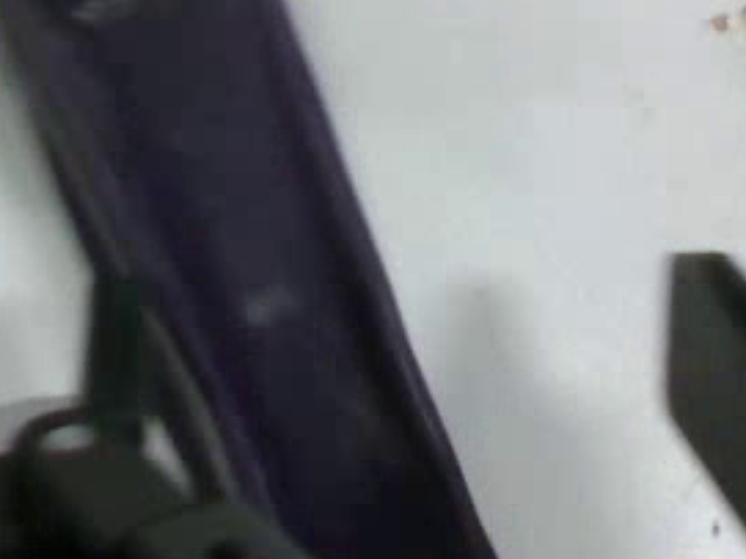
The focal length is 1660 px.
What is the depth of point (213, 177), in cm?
23.5
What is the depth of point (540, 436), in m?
0.237
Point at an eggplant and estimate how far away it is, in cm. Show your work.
Pixel: (191, 155)
Edges: (87, 249), (341, 150)
Apparent size = √((341 − 87)² + (249 − 150)²) = 273 px
Actual size ≈ 3.9 cm
Distance from the camera = focal length × actual size ÷ apparent size = 1660 × 3.9 ÷ 273 = 23.7 cm
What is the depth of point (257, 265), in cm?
23.7
